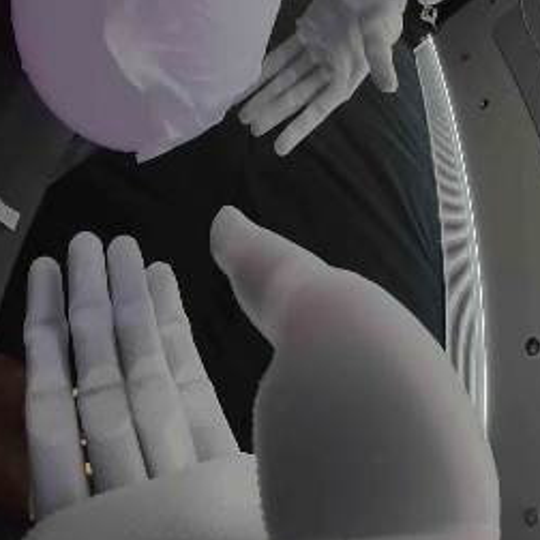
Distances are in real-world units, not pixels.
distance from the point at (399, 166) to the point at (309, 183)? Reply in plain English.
Approximately 73 cm.
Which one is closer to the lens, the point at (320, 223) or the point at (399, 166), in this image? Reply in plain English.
It's the point at (320, 223).
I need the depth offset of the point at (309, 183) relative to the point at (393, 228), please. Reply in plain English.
I'd say -24 cm.
